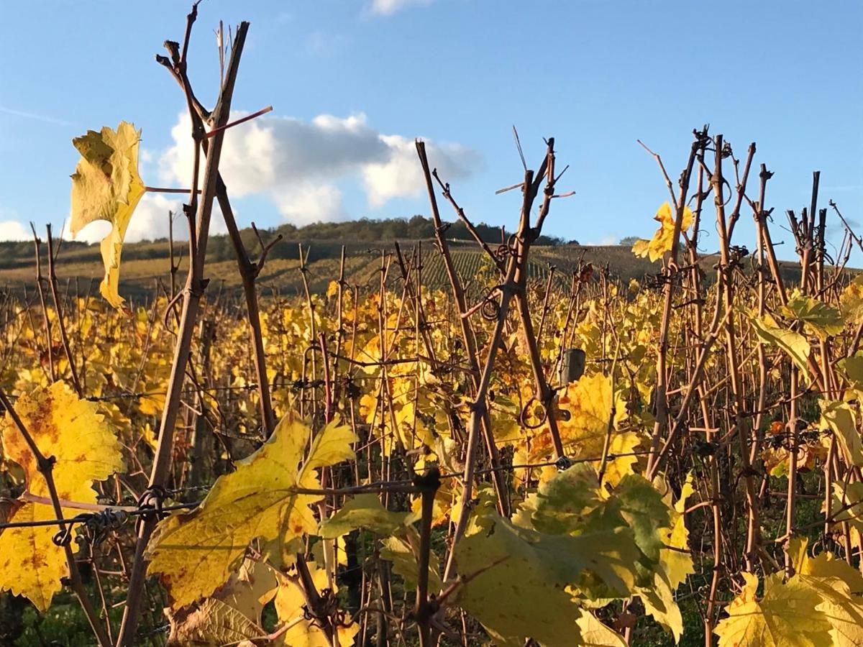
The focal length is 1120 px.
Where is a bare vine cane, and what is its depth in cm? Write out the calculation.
Location: (492, 345)
Endpoints: (448, 579), (544, 159)
Size in the image = sqrt((544 - 448)^2 + (579 - 159)^2) = 431 px
Real size: about 48.0 cm
Depth = focal length * real size / size in the image = 1120 * 48.0 / 431 = 124.7 cm
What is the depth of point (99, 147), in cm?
122.1
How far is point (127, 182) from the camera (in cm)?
118.2
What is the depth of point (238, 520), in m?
1.10
